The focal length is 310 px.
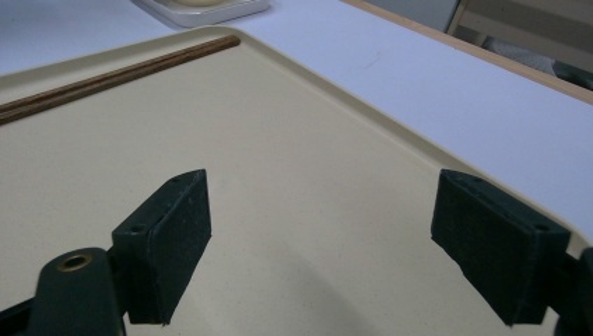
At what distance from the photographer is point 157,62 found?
11.01 inches

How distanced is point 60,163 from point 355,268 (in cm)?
19.5

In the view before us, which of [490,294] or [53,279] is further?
[490,294]

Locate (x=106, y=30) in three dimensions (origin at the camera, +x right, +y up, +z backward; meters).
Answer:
(-0.209, 0.151, -0.333)

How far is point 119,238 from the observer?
6.2 centimetres

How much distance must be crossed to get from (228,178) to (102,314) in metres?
0.153

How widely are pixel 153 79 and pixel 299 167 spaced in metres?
0.163

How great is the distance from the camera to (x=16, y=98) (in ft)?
0.767

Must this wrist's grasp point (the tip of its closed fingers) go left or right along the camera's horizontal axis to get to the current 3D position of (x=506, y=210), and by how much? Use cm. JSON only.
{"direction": "right", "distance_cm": 4.2}

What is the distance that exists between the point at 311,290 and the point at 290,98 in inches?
6.58

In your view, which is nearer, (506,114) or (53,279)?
(53,279)

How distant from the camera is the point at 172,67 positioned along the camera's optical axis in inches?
11.20

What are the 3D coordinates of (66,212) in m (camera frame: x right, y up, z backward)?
(-0.130, -0.025, -0.171)

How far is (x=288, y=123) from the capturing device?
242 millimetres

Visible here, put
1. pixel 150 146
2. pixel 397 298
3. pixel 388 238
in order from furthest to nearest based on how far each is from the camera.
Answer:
1. pixel 150 146
2. pixel 388 238
3. pixel 397 298

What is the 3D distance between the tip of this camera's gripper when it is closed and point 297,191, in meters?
0.085

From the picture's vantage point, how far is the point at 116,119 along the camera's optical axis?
0.229 meters

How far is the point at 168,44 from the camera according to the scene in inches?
12.04

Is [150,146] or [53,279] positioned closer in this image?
[53,279]

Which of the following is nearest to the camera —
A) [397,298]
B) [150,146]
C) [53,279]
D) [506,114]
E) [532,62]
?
[53,279]

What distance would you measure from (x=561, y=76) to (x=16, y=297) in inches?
83.97

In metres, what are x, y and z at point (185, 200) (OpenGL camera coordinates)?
(-0.028, -0.009, -0.078)

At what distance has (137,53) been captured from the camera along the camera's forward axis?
29.0cm

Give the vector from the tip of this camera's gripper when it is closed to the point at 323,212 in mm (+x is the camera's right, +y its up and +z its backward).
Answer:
(8, -21, -75)

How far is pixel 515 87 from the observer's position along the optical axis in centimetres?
32.0

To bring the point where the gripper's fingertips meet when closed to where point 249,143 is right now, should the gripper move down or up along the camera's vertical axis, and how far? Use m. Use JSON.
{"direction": "up", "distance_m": 0.024}
